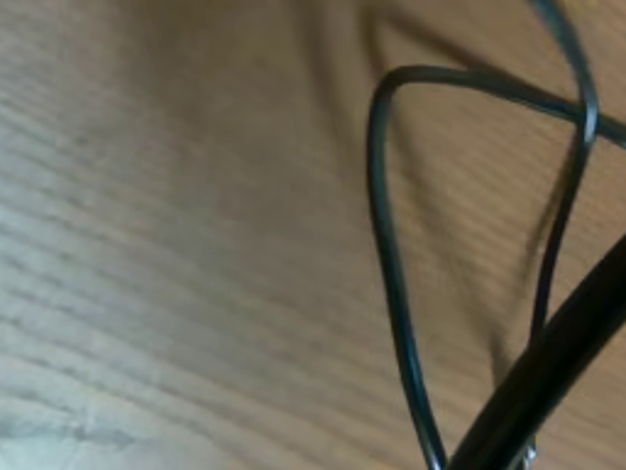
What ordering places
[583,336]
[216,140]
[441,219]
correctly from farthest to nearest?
[441,219]
[216,140]
[583,336]

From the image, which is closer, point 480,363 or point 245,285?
point 245,285

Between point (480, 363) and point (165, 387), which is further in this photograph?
point (480, 363)

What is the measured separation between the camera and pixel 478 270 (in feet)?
0.78

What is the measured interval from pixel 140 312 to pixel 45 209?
0.04m

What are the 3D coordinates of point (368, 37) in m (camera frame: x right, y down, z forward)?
(0.015, -0.051, 0.208)

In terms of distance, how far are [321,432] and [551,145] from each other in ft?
0.36

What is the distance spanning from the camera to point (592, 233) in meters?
0.25

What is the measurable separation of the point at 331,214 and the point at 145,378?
6.8 cm

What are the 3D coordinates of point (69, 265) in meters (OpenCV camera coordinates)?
(-0.061, 0.008, 0.205)

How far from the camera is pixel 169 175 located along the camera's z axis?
205 millimetres

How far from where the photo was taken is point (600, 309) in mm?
66

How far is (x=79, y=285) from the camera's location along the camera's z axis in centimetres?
20.7

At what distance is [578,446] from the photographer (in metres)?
0.27

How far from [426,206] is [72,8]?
0.10 metres

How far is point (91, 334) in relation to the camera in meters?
0.21

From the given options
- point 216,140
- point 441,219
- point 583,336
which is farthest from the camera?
point 441,219

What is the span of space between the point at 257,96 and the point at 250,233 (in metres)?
0.04

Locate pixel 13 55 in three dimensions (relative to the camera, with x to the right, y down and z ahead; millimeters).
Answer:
(-67, -40, 187)

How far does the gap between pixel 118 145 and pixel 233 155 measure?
28mm

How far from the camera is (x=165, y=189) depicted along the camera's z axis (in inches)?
8.10

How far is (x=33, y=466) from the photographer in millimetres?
219

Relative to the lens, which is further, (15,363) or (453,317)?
(453,317)
